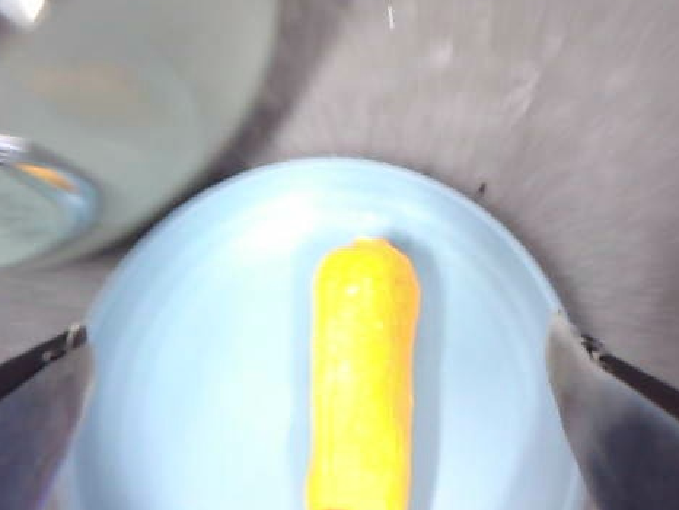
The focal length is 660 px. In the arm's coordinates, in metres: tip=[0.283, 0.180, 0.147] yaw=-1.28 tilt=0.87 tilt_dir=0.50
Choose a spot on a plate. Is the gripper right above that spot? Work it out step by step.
Plate: pixel (185, 468)
Where the gripper would land: (395, 431)
Offset right in the image ≈ -0.089 m
Offset up in the image ≈ -0.008 m
Image right, in the arm's axes = (cos(yaw), sin(yaw)) = (cos(-1.28), sin(-1.28)) = (0.287, -0.958)
Image up, in the arm's axes = (-sin(yaw), cos(yaw)) = (0.958, 0.287)
Move = offset right × image right + offset up × image up = -0.089 × (0.287, -0.958) + (-0.008) × (0.958, 0.287) = (-0.033, 0.083) m
Goal = tip + move = (0.283, 0.180) + (-0.033, 0.083) = (0.250, 0.263) m
Length of the move = √((-0.033)² + 0.083²) = 0.089 m
Lined up (within 0.02 m)? 0.089 ≥ 0.02, so no
